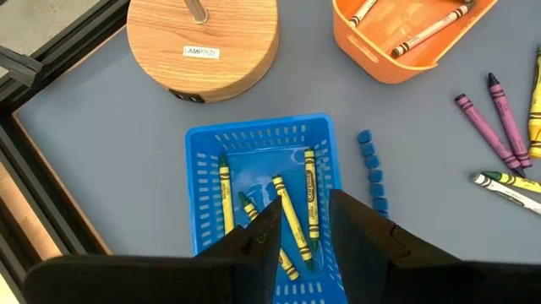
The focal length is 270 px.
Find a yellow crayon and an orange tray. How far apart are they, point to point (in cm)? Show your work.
Yellow crayon: pixel (276, 180), depth ≈ 25.1 cm
Orange tray: pixel (397, 19), depth ≈ 26.3 cm
Difference across the image ≈ 19.4 cm
Depth difference = 26.3 - 25.1 = 1.2 cm
Straight-line distance = sqrt(difference across the image^2 + depth difference^2) = sqrt(19.4^2 + 1.2^2) = 19.4 cm
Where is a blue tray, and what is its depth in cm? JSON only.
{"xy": [264, 144], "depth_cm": 24.7}
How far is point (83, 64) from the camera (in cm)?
28.0
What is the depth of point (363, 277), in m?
0.071
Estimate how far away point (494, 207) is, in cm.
24.4
